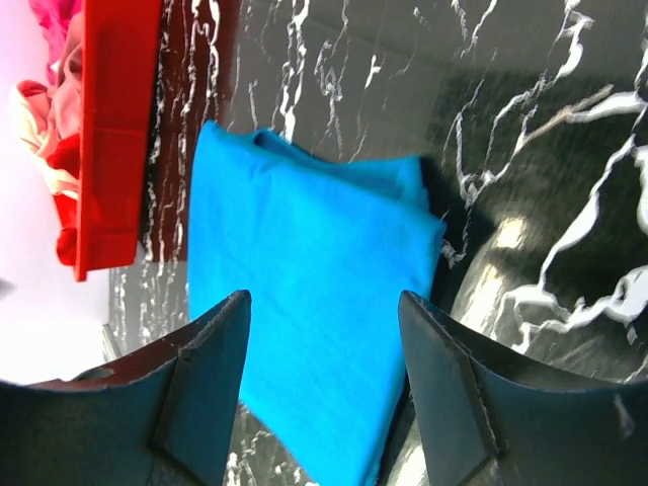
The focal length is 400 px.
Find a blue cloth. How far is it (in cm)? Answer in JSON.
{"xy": [325, 240], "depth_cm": 21.6}
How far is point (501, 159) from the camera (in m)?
0.165
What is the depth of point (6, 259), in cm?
71.9
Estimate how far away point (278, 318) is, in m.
0.258
